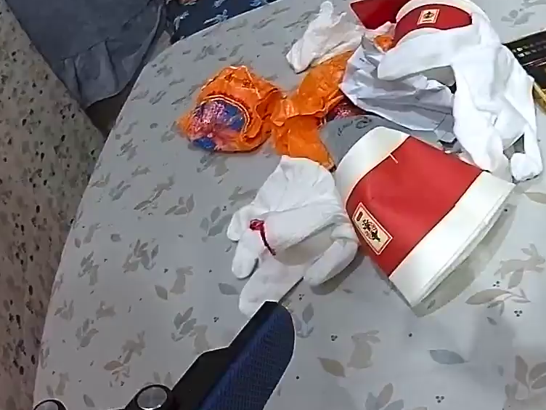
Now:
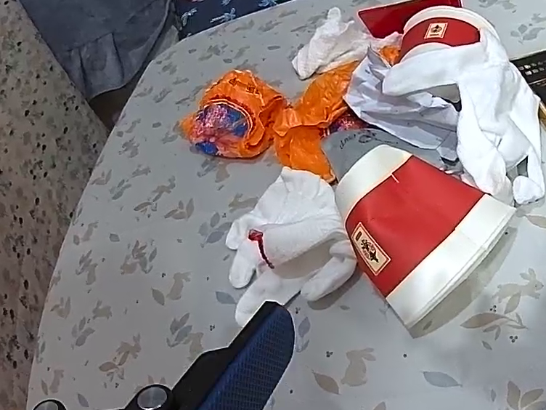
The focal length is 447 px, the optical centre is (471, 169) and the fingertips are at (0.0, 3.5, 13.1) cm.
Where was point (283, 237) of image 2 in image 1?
[285, 224]
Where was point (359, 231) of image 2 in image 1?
[360, 212]
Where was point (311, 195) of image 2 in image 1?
[310, 182]
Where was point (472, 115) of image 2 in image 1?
[467, 96]
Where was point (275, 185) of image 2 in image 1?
[274, 174]
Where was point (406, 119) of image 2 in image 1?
[403, 104]
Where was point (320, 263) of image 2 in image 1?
[322, 248]
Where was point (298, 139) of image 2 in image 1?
[295, 129]
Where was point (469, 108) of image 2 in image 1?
[464, 89]
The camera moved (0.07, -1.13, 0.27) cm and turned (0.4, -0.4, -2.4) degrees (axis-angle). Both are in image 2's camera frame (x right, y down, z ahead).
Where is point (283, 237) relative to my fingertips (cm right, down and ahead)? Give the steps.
Match in image 1: (285, 224)
Lens distortion: too large to triangulate
Depth ≈ 25.2 cm
Right of the camera ≈ -11.4 cm
Down from the camera ≈ 4.2 cm
Offset = (right, down, depth) − fingertips = (-11.4, 4.2, 25.2) − (0.0, 3.5, 13.1) = (-11.4, 0.7, 12.1) cm
Between the fingers? no
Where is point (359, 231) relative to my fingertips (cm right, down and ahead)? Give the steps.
Match in image 1: (360, 212)
Lens distortion: small
Corrected for the turn = (360, 212) rotated by (-0.4, 0.4, 2.4) degrees = (361, 210)
Shift in y = 210 − 231 = -21 px
Pixels from centre = 210 − 169 = 41 px
Depth = (focal length × move down − pixels from centre × move ahead) ÷ shift = (447 × (-1.13) − 41 × 0.27) ÷ (-21) = (-505.11 − 11.07) ÷ (-21) = -516.18 ÷ (-21) = 24.6 cm
Right of the camera ≈ -6.4 cm
Down from the camera ≈ 3.5 cm
Offset = (right, down, depth) − fingertips = (-6.4, 3.5, 24.6) − (0.0, 3.5, 13.1) = (-6.4, 0.0, 11.5) cm
Between the fingers? no
